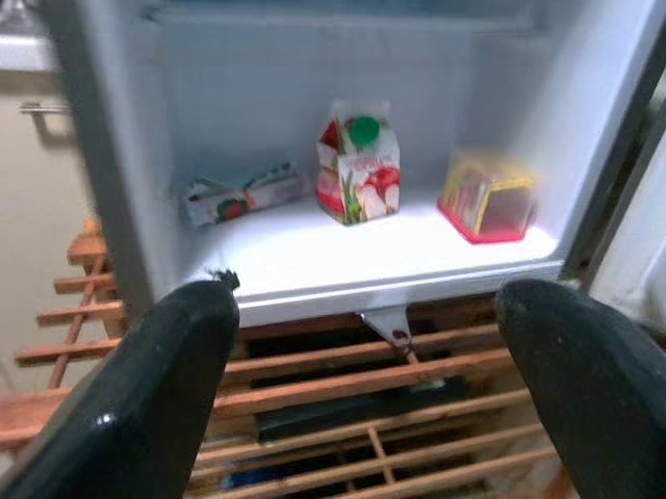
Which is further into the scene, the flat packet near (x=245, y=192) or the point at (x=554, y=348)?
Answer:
flat packet near (x=245, y=192)
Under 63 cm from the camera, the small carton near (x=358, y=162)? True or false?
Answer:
True
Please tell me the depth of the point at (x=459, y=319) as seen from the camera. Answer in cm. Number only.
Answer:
39.9
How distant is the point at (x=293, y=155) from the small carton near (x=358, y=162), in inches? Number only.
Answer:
3.9
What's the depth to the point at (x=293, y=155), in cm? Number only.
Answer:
47.9
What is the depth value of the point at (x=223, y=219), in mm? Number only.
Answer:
417
